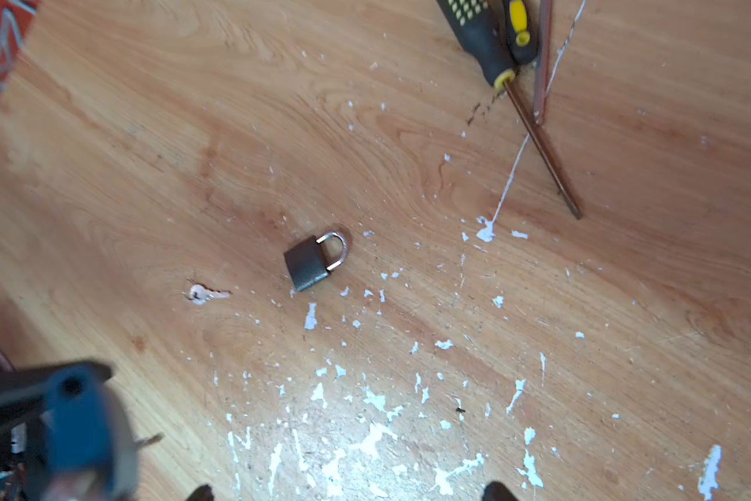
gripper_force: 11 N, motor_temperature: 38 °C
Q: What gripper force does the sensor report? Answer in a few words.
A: 11 N
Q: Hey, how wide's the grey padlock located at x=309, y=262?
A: roughly 3.3cm
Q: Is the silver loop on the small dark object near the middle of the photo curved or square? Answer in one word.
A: Curved
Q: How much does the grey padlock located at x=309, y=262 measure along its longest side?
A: About 5.0cm, I think.
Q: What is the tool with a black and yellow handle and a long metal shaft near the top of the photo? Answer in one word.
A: Screwdriver
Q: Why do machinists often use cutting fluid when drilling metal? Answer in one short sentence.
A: It cools and lubricates the drill bit, helping it cut cleanly and last longer.
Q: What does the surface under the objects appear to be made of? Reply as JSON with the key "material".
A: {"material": "wood"}
